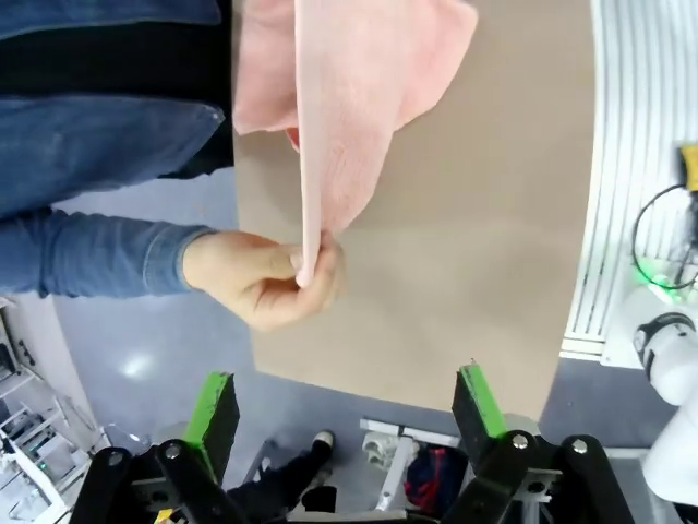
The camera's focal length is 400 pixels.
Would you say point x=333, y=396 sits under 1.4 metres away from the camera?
no
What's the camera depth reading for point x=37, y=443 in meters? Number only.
3.23
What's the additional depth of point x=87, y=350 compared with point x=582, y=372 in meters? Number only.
1.16
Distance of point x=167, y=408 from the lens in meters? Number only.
2.55
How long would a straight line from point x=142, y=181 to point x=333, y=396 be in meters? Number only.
1.61
